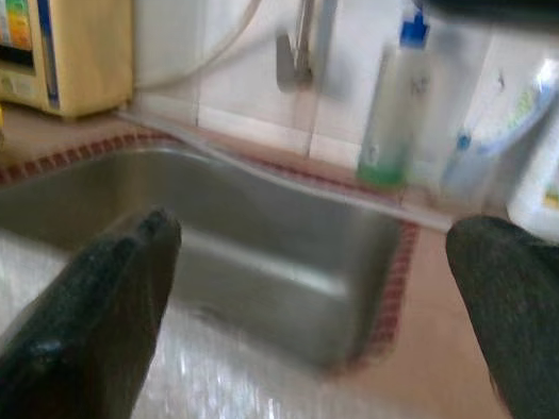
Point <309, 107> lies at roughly 60.9cm from the camera.
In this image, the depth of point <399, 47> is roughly 48.7cm.
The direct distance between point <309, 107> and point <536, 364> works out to 56.4cm.
